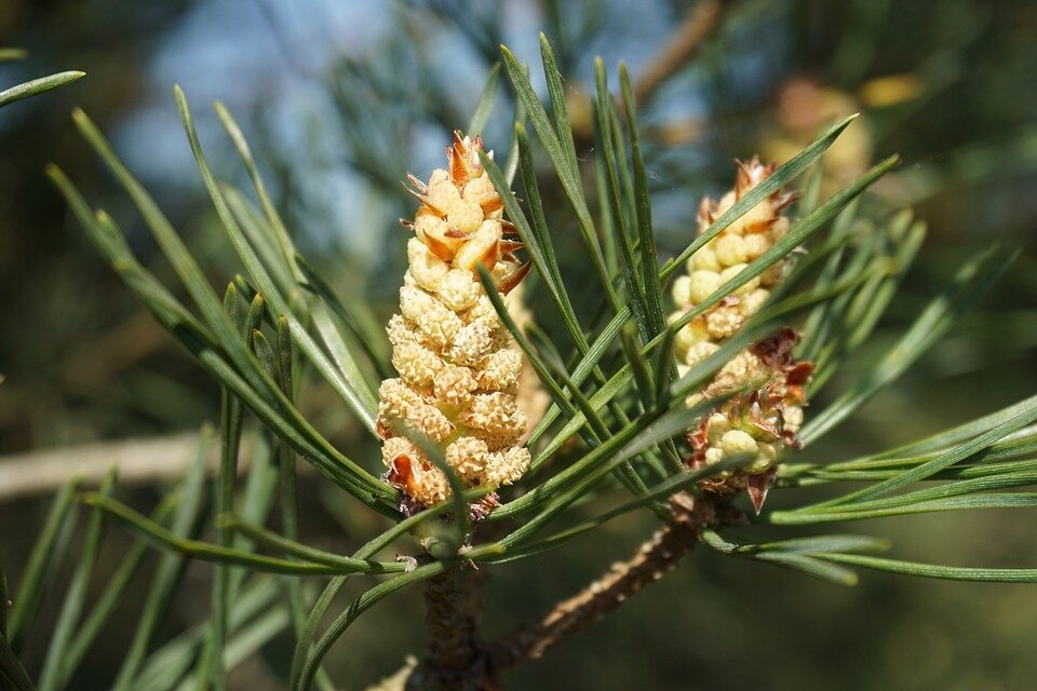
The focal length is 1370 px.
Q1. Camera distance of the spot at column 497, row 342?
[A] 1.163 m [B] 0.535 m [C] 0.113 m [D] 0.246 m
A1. C

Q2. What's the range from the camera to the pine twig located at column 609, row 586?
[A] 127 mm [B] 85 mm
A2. A

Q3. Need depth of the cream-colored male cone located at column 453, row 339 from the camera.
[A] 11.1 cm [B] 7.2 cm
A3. A

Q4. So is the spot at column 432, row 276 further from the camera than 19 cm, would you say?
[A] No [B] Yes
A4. A

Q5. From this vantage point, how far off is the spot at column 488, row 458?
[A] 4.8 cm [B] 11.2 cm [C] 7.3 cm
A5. B

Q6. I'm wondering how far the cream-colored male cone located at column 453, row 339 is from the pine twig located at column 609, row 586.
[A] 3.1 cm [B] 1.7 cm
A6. A

